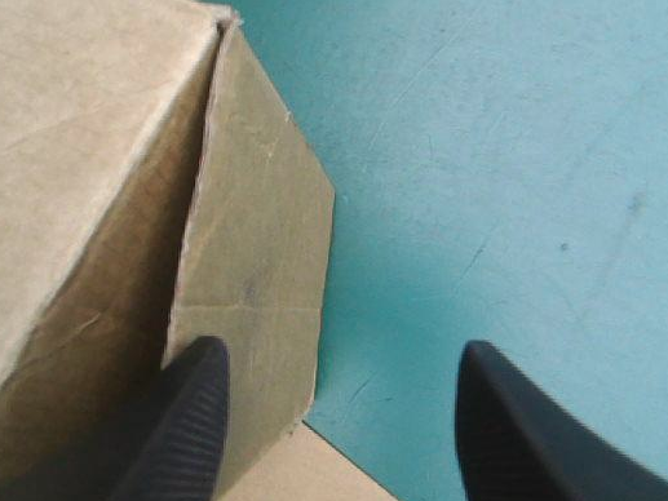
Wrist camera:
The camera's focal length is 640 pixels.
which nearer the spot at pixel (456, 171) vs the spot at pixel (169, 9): The spot at pixel (169, 9).
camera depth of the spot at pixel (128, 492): 0.072 m.
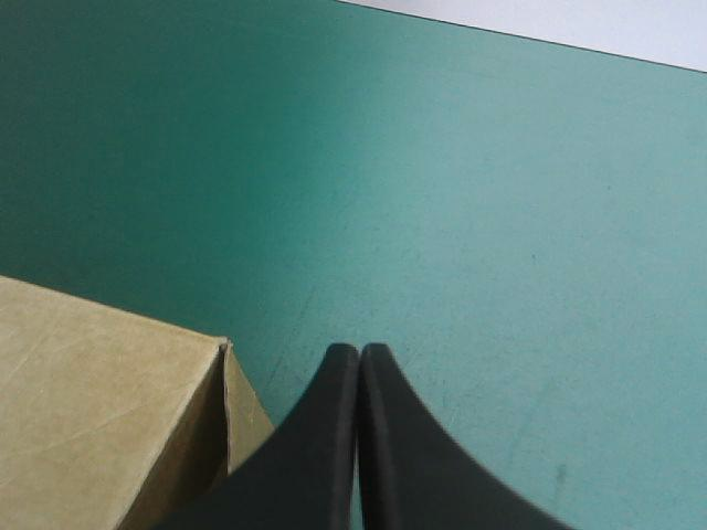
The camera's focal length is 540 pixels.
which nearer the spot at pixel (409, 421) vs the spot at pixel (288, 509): The spot at pixel (288, 509).
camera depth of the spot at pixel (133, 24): 0.510 m.
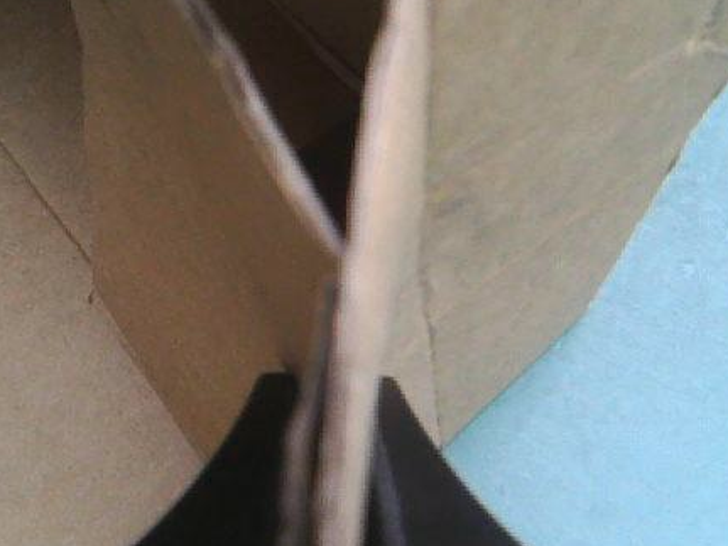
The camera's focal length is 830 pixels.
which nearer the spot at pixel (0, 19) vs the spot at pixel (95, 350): The spot at pixel (95, 350).
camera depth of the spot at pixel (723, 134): 0.251 m.
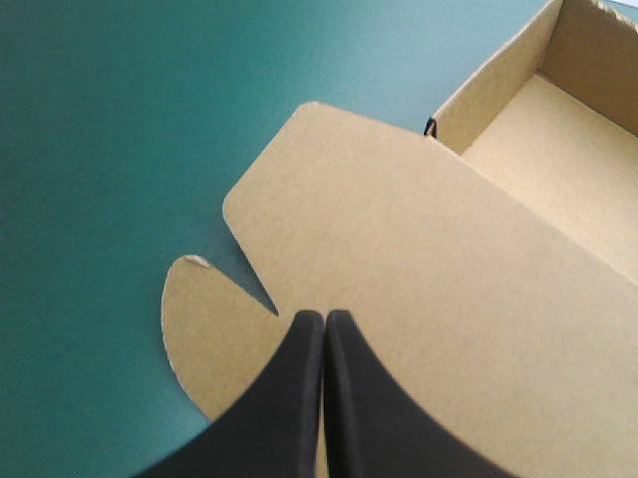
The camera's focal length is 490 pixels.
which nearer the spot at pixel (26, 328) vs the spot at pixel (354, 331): The spot at pixel (354, 331).
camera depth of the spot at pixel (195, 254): 0.436 m.
